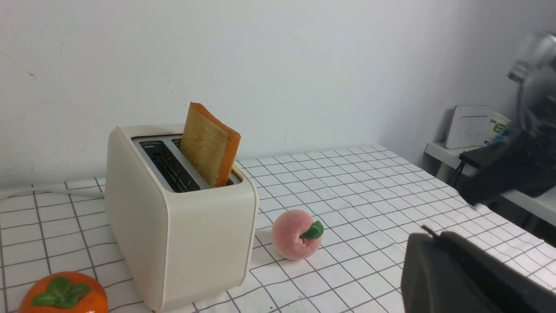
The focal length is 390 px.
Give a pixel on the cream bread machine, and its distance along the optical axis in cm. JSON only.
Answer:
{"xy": [182, 234], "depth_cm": 41.7}

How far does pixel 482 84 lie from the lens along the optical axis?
4.228ft

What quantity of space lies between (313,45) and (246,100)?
0.188 m

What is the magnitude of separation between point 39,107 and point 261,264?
1.392ft

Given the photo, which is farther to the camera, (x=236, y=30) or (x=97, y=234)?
(x=236, y=30)

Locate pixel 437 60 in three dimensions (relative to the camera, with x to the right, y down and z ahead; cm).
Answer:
(43.9, -28.2, 110.4)

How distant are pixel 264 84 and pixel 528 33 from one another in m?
1.003

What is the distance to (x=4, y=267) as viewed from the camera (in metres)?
0.488

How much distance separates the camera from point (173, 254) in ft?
1.382

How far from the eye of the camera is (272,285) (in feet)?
1.814

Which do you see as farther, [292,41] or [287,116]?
[287,116]

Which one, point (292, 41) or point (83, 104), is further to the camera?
point (292, 41)

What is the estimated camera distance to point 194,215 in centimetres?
41.6

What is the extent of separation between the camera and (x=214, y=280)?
473 mm

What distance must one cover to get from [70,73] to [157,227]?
35.6cm

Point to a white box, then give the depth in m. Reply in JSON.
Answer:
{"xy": [466, 125], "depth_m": 1.320}

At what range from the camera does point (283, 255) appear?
591 mm

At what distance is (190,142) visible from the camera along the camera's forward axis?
51.8 cm

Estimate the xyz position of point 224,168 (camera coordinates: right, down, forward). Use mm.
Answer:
(-66, 8, 463)
